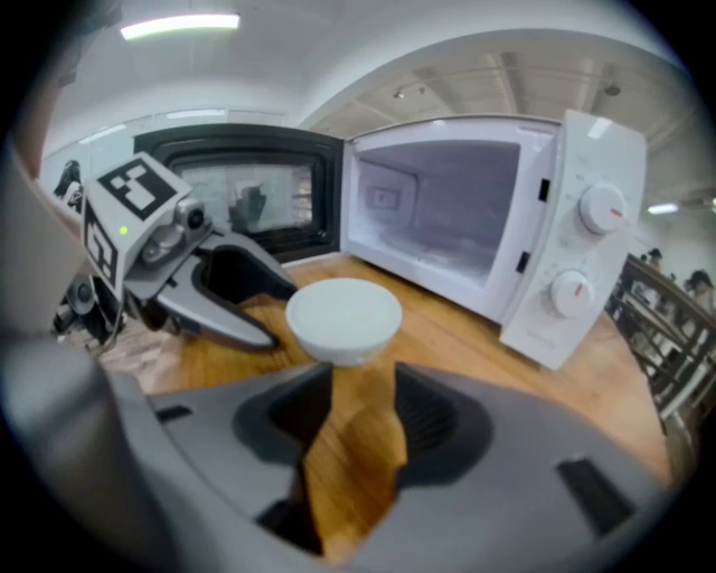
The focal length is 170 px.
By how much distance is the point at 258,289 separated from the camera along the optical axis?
0.566 feet

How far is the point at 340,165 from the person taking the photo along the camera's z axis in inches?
11.36

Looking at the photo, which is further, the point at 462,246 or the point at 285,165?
the point at 462,246

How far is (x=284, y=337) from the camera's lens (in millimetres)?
168

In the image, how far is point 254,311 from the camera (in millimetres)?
197

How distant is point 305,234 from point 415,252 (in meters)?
0.211

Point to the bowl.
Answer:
[345,316]

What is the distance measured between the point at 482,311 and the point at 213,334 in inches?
11.16

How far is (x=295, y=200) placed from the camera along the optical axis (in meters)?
0.281

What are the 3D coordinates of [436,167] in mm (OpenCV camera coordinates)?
(190, -293, 358)

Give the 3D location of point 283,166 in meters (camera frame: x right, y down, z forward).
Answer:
(-0.131, -0.196, 0.236)

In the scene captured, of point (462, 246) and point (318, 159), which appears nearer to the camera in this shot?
point (318, 159)

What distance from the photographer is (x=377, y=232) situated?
40.7 centimetres

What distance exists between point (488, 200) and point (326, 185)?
38.8 cm

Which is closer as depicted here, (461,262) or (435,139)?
(435,139)

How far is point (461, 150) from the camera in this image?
6.95 inches

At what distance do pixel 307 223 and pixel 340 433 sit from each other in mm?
325

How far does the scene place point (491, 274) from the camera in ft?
0.570
